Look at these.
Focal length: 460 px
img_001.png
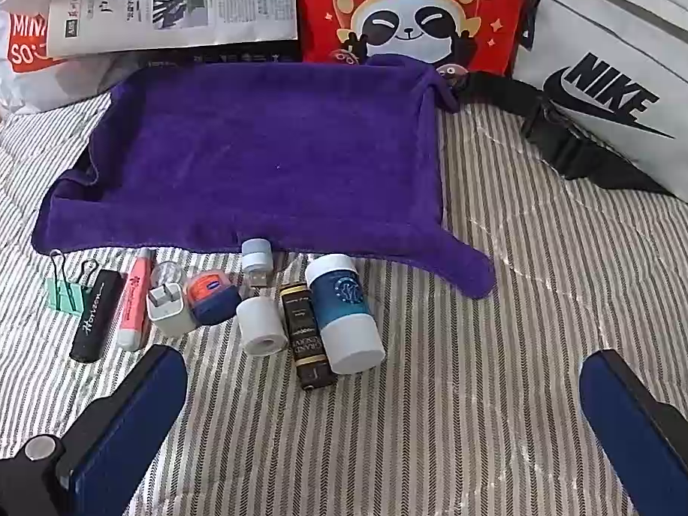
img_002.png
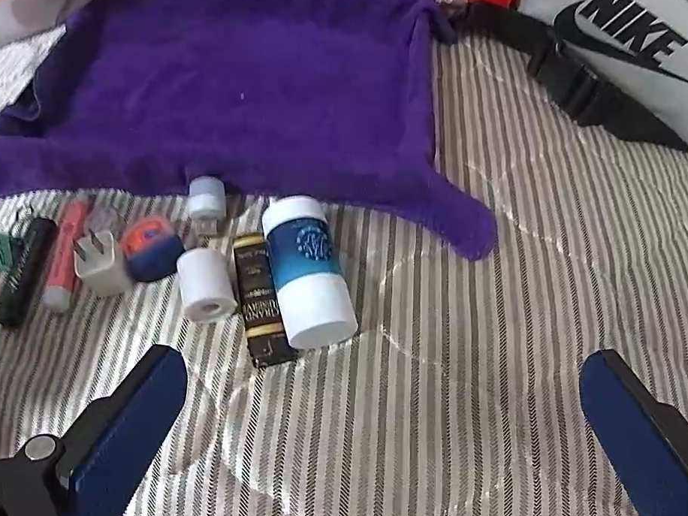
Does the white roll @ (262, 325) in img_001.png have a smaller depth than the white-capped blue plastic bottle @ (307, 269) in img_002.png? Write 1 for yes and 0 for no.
0
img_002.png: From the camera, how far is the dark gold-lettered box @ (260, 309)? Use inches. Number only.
9.3
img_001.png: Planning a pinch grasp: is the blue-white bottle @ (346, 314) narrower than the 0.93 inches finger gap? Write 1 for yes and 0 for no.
0
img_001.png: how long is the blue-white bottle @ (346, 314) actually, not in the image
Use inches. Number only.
3.2
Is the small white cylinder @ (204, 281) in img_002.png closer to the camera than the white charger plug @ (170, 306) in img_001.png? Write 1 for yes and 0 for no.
1
